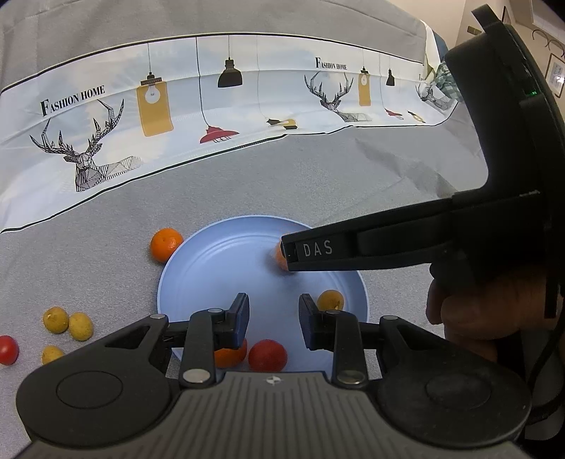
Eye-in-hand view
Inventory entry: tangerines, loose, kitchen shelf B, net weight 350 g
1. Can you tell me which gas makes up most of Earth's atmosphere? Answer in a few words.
Mostly nitrogen
2. Give me the direct distance from the spot at (256, 255) to the plate located at (226, 254). No need to be exact. Reply in plain English.
32 mm or so.
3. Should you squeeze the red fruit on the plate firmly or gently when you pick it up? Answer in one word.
Gently
4. In this picture, how far from the camera is the spot at (161, 118)? No need to be exact. Reply in plain English.
About 440 mm.
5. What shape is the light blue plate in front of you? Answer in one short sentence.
The plate is round.
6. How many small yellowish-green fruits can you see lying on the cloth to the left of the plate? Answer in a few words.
Three of them
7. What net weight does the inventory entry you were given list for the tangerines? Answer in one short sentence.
The listed net weight is 350 g.
